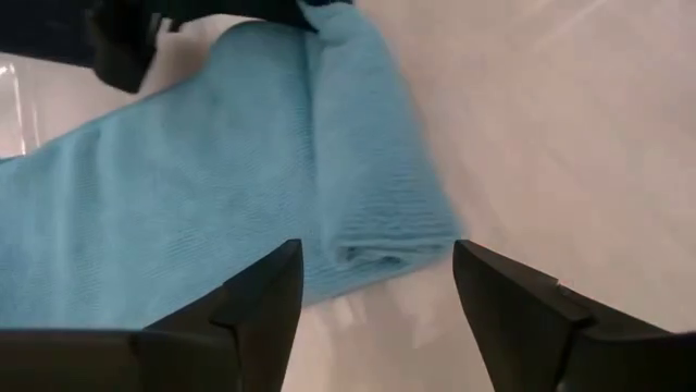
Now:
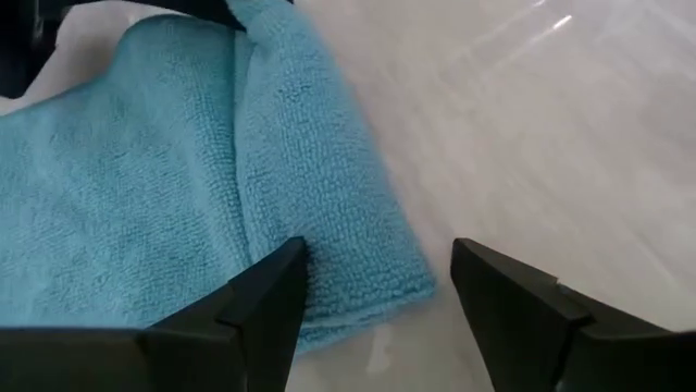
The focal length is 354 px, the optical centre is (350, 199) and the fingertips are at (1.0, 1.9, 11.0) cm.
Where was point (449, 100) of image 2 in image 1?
[488, 92]
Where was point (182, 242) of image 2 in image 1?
[270, 203]
